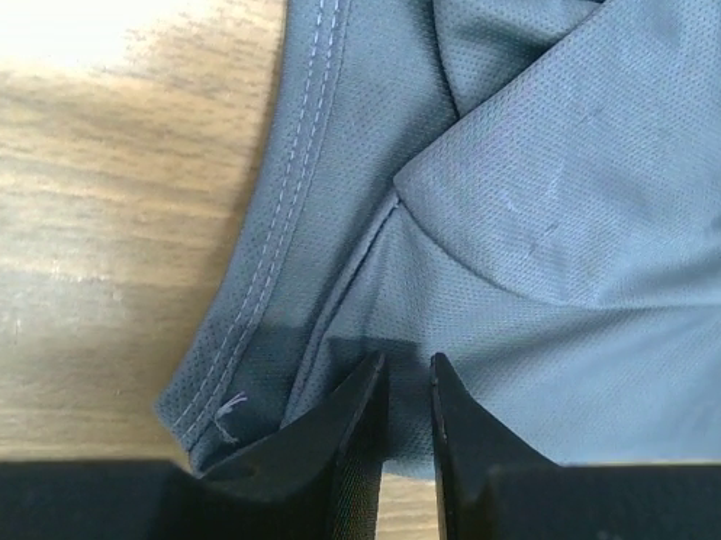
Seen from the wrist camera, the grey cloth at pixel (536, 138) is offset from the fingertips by 32 mm to the right.
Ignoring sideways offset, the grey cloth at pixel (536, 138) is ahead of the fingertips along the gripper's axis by 35 mm.
